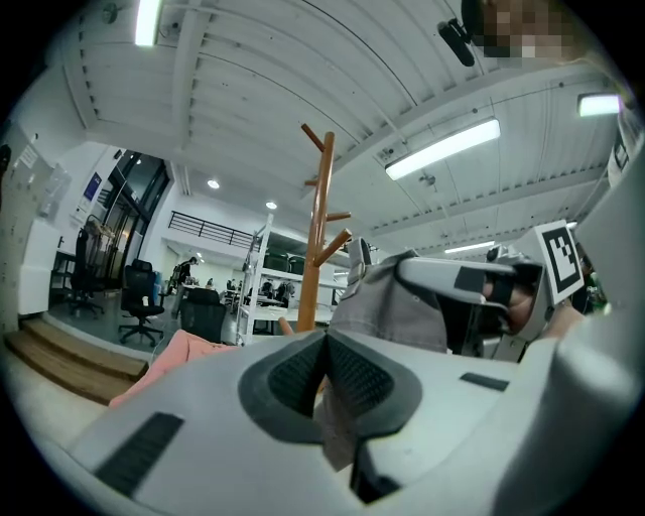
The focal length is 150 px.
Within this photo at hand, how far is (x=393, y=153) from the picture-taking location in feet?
4.597

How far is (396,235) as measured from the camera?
10.882ft

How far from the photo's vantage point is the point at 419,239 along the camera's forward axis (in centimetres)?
339.0

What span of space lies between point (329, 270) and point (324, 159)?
3.974 m

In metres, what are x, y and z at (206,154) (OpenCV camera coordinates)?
(-1.466, -1.329, 1.407)

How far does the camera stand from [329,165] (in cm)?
34.8

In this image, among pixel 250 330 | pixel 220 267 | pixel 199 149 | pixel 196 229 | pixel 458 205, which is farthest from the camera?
pixel 220 267

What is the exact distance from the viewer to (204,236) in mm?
4848

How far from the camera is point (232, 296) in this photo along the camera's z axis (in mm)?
5067

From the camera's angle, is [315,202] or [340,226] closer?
[315,202]

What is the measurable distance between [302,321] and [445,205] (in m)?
2.965

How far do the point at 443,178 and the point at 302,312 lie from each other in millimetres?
2412

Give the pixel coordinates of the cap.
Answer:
[399,301]

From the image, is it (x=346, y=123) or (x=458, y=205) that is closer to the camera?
(x=346, y=123)

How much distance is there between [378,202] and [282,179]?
5.102 feet

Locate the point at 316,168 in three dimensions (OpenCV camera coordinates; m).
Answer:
(-0.066, -1.181, 1.796)

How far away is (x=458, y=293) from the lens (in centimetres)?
9.3

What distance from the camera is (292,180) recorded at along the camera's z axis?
203.6 centimetres
